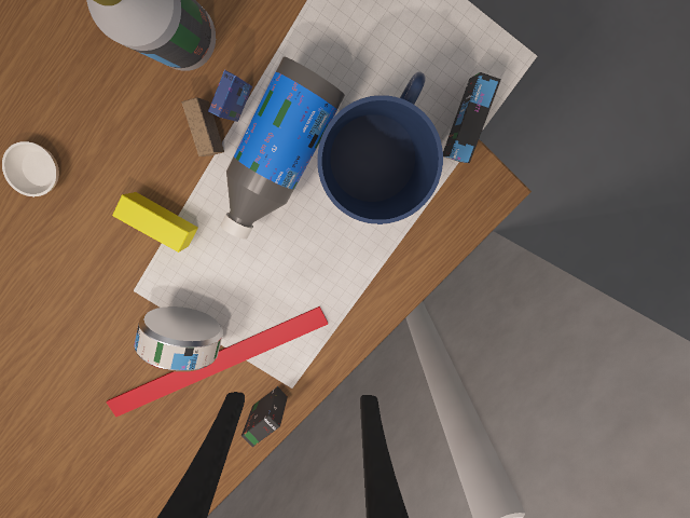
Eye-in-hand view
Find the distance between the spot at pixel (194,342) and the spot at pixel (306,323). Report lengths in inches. 5.0
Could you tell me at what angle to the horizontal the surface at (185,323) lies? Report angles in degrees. 90
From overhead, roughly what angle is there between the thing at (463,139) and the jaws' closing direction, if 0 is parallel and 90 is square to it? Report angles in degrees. 74
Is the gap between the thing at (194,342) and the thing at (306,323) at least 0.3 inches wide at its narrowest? yes
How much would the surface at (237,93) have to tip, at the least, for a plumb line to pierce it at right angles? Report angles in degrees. 90
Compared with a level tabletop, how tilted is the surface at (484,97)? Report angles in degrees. 0
